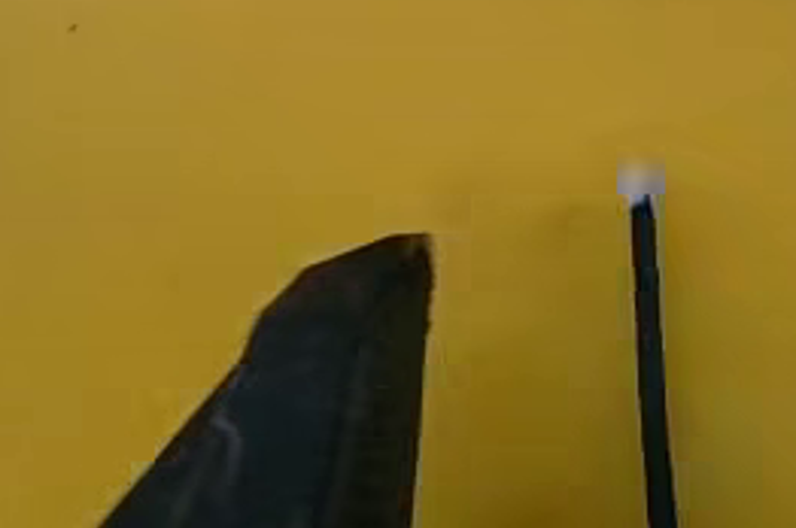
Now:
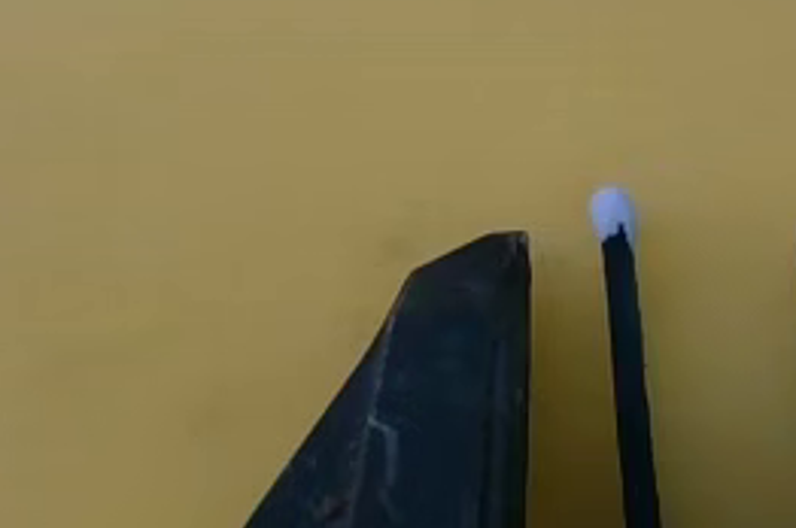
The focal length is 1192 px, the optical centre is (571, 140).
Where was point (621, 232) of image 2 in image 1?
[646, 202]
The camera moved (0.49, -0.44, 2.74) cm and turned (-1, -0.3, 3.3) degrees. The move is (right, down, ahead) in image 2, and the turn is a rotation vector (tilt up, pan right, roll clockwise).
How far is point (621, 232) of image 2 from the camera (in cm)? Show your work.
Same point in image 1: (646, 202)
Lens distortion: small
Without the rotation = (646, 202) rotated by (1, 0.3, -3.3) degrees = (655, 177)
Disparity in y = 177 - 232 = -55 px
Pixels from centre = 177 - 140 = 37 px
Depth = (focal length * move down - pixels from centre * move ahead) / disparity = (1192 * (-0.44) - 37 * 2.74) / (-55) = (-524.48 - 101.38) / (-55) = -625.86 / (-55) = 11.4 cm
